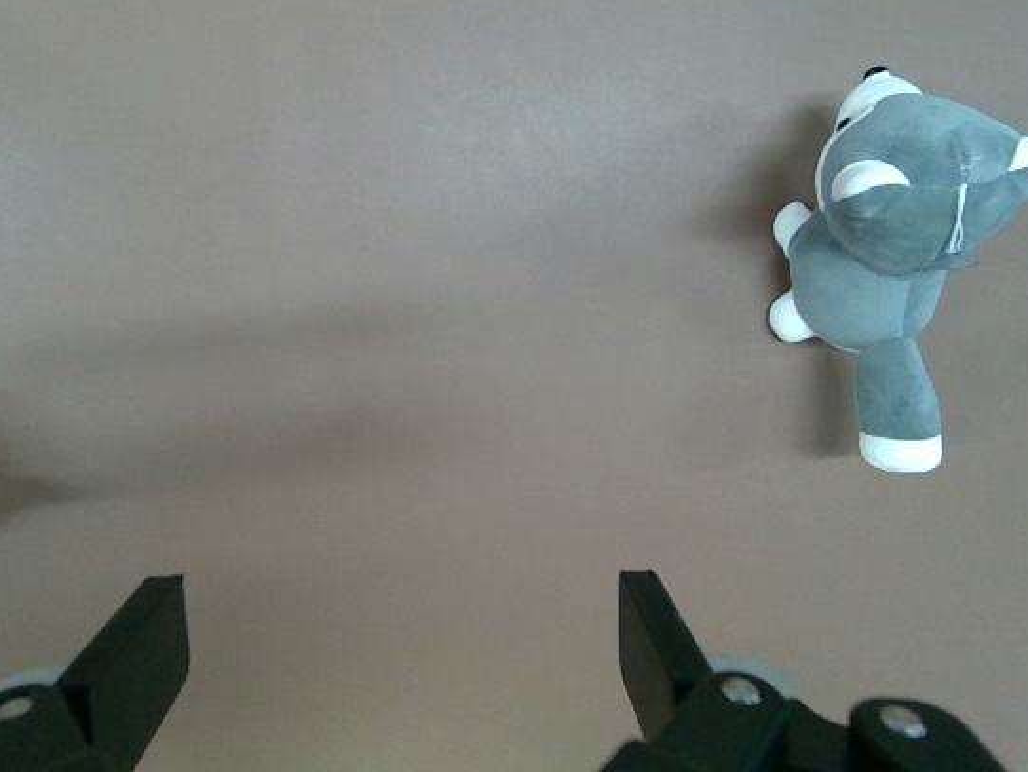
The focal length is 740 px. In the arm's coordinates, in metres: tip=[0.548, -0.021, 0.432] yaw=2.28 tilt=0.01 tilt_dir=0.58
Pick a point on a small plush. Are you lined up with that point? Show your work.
Small plush: at (924, 173)
Where the gripper would land: (435, 324)
Gap right in the image ≈ 0.290 m
Gap up in the image ≈ 0.107 m
Image right, in the arm's axes = (cos(yaw), sin(yaw)) = (cos(2.28), sin(2.28)) = (-0.651, 0.759)
Image up, in the arm's axes = (-sin(yaw), cos(yaw)) = (-0.759, -0.651)
Move = gap right × image right + gap up × image up = 0.290 × (-0.651, 0.759) + 0.107 × (-0.759, -0.651) = (-0.270, 0.150) m
Goal = tip + move = (0.548, -0.021) + (-0.270, 0.150) = (0.278, 0.129) m
Length of the move = √((-0.270)² + 0.150²) = 0.309 m
Lined up (within 0.02 m)? 0.309 ≥ 0.02, so no
